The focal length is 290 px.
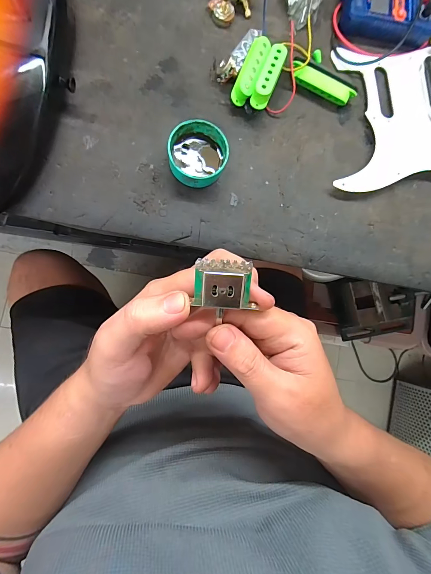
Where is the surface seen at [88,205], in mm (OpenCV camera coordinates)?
(-131, -84, 302)

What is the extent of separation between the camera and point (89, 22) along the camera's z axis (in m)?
0.317

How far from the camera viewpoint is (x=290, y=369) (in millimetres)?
202

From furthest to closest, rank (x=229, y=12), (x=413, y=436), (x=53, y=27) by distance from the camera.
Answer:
1. (x=413, y=436)
2. (x=229, y=12)
3. (x=53, y=27)

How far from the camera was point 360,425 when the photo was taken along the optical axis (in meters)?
0.244

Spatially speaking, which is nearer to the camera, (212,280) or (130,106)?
(212,280)

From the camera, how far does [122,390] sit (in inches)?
8.51

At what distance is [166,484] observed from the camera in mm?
276

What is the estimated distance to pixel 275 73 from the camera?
0.309m

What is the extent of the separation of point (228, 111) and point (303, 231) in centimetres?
16.0

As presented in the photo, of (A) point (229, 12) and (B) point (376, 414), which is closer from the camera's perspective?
(A) point (229, 12)

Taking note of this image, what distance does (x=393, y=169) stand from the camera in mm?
339

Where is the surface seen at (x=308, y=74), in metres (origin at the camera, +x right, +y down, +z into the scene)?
(0.105, -0.240, 0.330)

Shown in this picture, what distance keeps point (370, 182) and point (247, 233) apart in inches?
6.07

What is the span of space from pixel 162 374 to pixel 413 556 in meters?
0.245

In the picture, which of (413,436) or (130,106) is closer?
(130,106)

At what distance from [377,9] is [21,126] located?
0.412 meters

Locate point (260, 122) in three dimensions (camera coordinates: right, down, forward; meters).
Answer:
(0.052, -0.188, 0.335)

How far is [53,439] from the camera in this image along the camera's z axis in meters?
0.244

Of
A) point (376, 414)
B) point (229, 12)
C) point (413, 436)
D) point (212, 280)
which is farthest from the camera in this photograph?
point (376, 414)

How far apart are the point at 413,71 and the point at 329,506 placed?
1.612 ft

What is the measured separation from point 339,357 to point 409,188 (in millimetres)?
932

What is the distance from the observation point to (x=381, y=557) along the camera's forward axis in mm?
207
